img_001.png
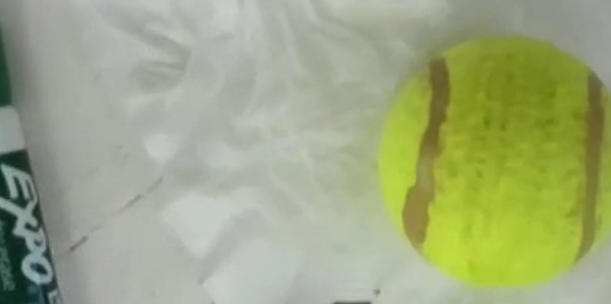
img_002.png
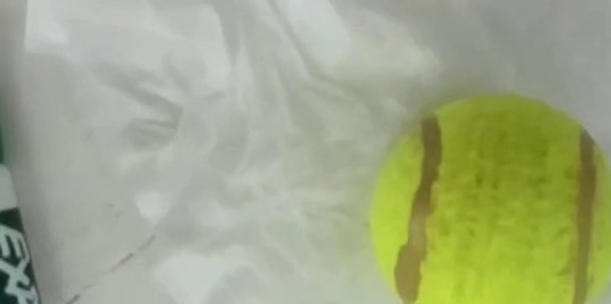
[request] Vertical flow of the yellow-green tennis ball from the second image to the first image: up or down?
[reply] up
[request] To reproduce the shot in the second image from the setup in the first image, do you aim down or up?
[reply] up
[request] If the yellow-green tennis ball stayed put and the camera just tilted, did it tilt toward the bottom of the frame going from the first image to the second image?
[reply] no
